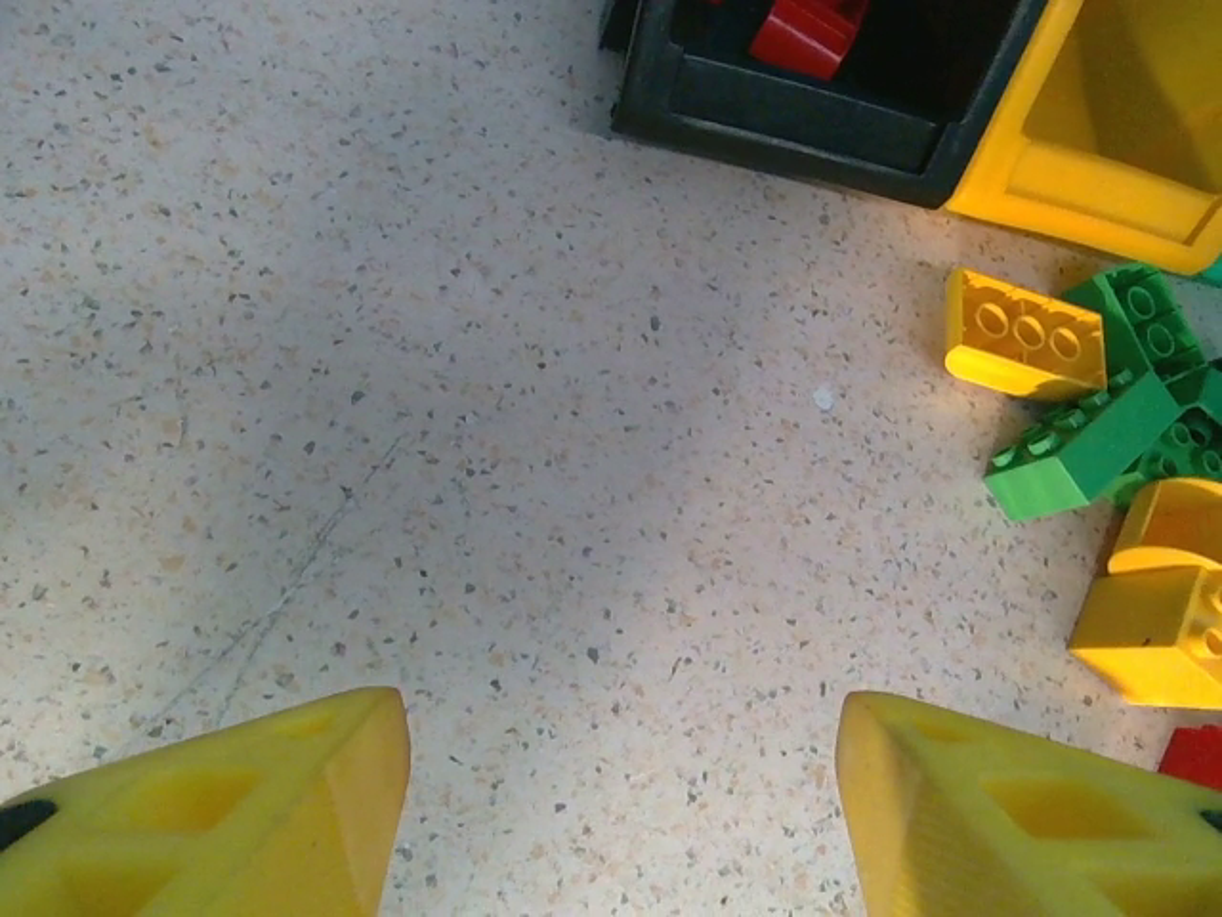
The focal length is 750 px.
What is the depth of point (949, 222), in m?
0.293
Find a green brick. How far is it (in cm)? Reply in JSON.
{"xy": [1066, 459], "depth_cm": 23.6}
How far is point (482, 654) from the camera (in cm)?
19.8
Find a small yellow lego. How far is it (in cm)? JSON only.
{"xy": [1173, 524], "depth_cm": 24.7}
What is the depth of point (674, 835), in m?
0.201
